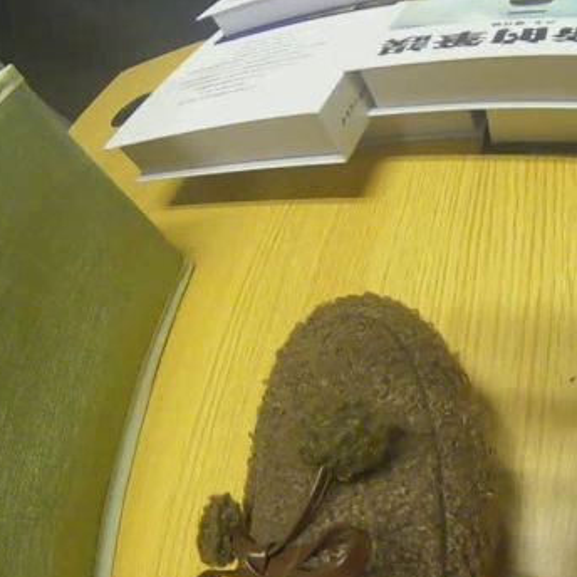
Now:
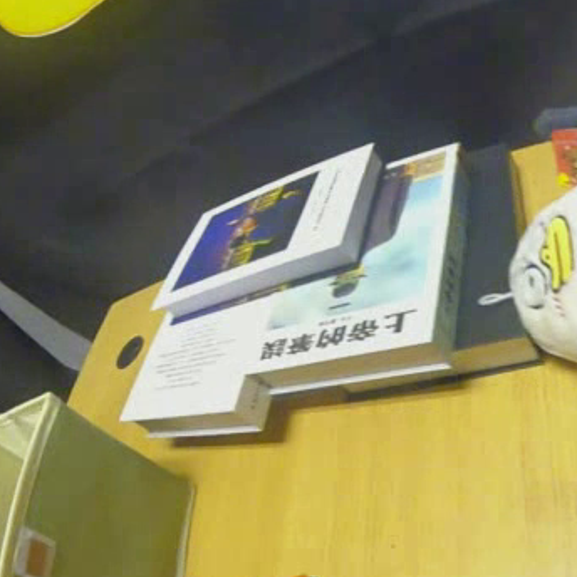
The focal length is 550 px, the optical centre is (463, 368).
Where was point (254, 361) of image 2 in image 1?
[366, 57]
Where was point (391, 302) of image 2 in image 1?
out of view
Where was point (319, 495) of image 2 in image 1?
[423, 281]
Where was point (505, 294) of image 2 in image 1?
out of view
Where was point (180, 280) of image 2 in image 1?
out of view
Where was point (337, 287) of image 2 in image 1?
out of view
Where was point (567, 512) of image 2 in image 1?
out of view
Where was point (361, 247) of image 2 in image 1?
out of view
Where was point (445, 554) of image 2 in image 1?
out of view
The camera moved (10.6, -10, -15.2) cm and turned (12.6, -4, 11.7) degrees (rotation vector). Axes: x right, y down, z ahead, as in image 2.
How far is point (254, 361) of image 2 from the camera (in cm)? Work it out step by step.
In image 1: (366, 57)
Lens distortion: too large to triangulate
Estimated depth ≈ 41.1 cm
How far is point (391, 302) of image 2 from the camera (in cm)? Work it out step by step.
In image 1: out of view, so can't triangulate
Estimated depth ≈ 38.4 cm
